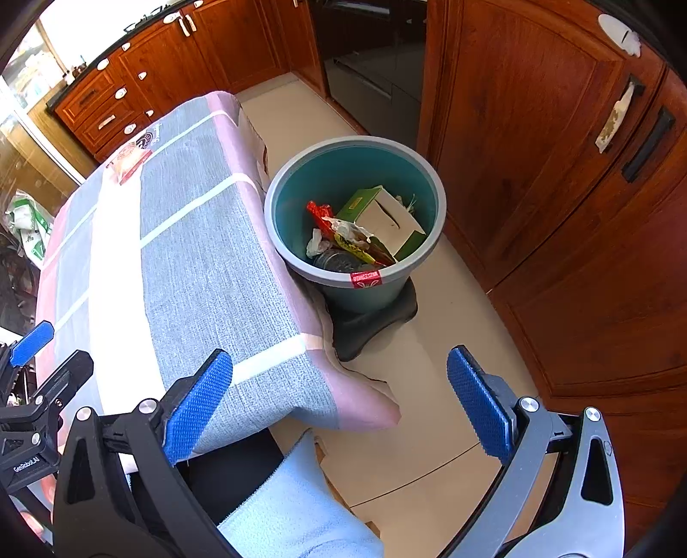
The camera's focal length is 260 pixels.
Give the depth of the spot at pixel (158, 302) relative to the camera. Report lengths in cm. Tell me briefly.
From where the picture was taken, the spot at pixel (158, 302) is about 23.2 cm away.

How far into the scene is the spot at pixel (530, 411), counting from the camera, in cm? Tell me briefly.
From the viewpoint of this photo, the spot at pixel (530, 411) is 5.6 cm away.

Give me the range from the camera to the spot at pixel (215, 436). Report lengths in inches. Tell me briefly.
The camera is separated from the spot at pixel (215, 436) by 7.1 in.

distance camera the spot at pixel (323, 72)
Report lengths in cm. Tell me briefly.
The estimated depth of the spot at pixel (323, 72) from the camera is 81.4 cm.

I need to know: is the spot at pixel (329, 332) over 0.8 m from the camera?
No

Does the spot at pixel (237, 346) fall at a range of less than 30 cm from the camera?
Yes

